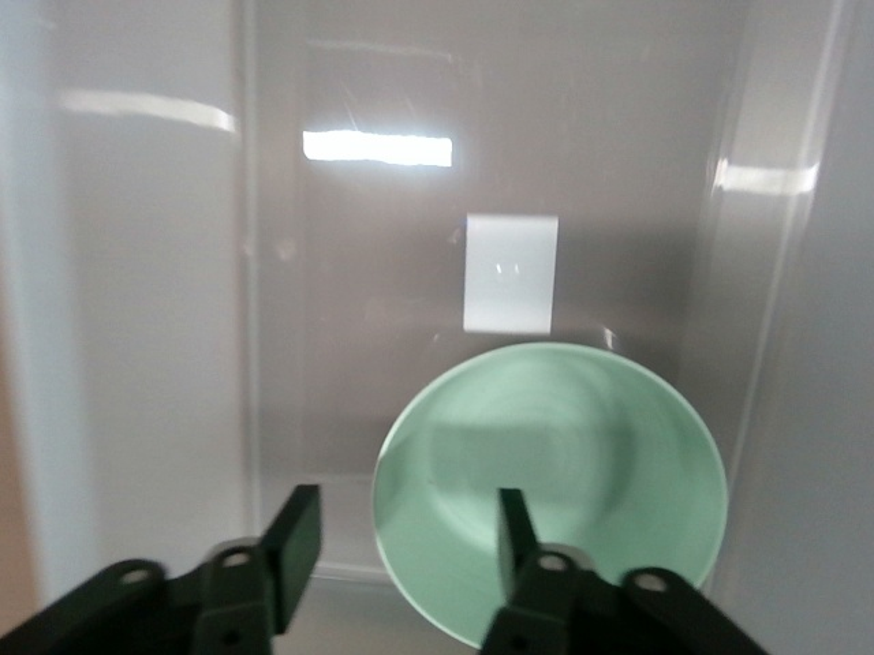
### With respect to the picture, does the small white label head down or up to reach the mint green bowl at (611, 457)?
Down.

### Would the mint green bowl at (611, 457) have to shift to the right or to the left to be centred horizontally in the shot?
Left.

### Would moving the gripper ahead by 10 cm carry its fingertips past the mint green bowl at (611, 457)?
Yes.

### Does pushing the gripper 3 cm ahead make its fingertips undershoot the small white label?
Yes.

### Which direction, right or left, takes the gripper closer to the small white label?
Right.

